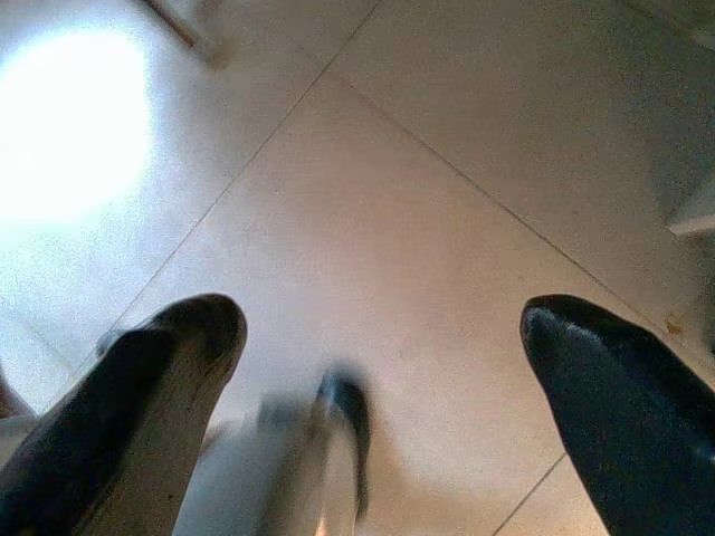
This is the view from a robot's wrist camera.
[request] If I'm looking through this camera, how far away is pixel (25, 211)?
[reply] 0.702 m
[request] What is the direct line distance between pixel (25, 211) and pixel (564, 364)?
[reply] 0.845 m
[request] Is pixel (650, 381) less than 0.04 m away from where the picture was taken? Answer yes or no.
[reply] No
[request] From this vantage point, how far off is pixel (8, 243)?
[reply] 0.700 m
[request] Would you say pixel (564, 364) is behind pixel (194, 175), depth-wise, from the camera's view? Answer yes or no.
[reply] No
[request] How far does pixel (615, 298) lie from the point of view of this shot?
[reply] 0.588 m
